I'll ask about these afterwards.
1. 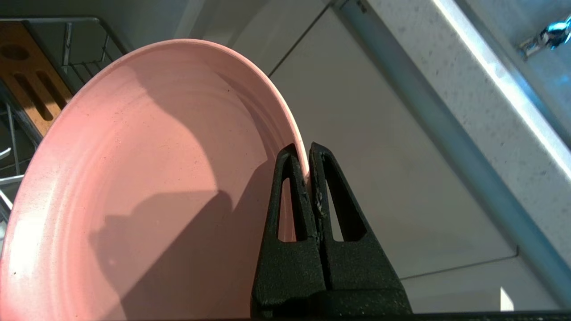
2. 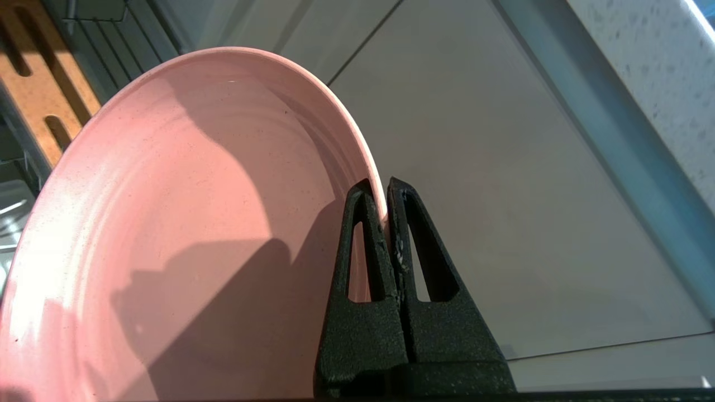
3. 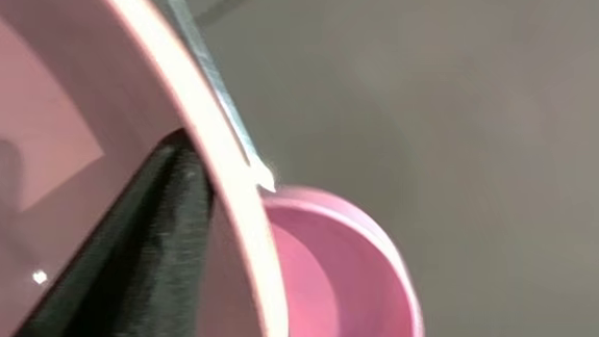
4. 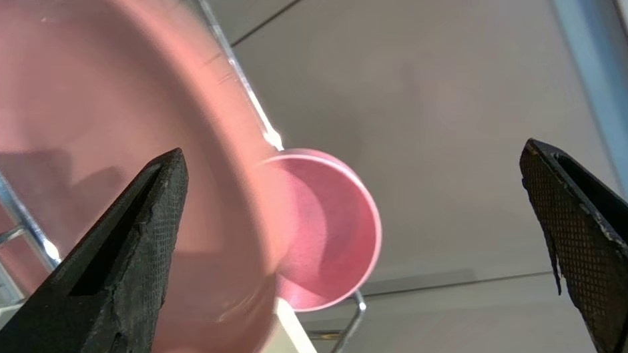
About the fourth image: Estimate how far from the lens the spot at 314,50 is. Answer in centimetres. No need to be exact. Estimated at 40 centimetres.
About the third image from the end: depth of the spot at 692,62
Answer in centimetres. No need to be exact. The depth is 20 centimetres.
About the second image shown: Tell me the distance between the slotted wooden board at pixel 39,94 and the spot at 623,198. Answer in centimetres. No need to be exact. roughly 41 centimetres
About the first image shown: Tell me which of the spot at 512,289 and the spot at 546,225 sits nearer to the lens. Looks like the spot at 546,225.
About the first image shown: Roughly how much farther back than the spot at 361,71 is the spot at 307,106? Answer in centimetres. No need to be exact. Around 5 centimetres deeper.
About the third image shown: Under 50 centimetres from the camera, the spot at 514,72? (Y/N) Y
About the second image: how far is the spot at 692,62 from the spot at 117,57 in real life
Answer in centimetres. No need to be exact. That's roughly 47 centimetres.
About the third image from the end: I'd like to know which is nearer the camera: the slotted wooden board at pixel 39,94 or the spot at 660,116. The spot at 660,116 sits closer.
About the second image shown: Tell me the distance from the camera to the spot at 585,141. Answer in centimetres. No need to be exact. About 25 centimetres.
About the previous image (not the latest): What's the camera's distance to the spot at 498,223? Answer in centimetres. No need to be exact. Roughly 38 centimetres.
